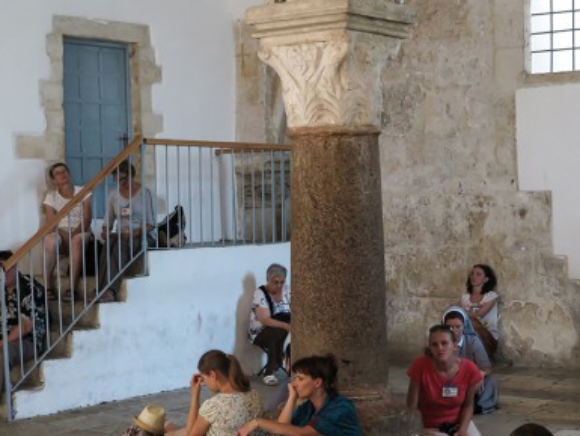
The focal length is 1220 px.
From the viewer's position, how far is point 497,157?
411 inches

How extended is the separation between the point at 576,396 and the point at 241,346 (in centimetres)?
285

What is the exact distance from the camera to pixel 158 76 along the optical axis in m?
10.8

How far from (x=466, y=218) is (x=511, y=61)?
1.40 metres

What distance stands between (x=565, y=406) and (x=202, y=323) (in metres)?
3.01

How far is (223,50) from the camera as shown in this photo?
1146 cm

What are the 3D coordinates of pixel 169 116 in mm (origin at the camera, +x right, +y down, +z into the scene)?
(-1076, -900, 10925)

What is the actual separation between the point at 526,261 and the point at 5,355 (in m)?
4.46

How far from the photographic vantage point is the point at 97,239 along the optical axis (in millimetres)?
9512

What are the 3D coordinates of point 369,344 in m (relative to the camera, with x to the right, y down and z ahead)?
(0.40, 0.63, 6.05)

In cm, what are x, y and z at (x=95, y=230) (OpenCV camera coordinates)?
(-161, 10, 1009)

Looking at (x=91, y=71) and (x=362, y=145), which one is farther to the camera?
(x=91, y=71)

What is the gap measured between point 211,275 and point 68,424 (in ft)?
7.11

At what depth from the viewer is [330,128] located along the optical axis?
604 centimetres

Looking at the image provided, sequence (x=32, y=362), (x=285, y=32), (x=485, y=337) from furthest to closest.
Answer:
(x=485, y=337) → (x=32, y=362) → (x=285, y=32)

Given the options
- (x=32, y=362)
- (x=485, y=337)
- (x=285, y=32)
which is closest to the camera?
(x=285, y=32)

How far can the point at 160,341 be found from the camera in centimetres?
935

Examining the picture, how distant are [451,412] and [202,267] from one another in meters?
3.67

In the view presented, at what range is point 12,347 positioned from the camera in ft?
27.8

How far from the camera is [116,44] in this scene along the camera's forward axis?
1063 cm

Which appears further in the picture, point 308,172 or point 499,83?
point 499,83

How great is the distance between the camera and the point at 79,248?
930cm
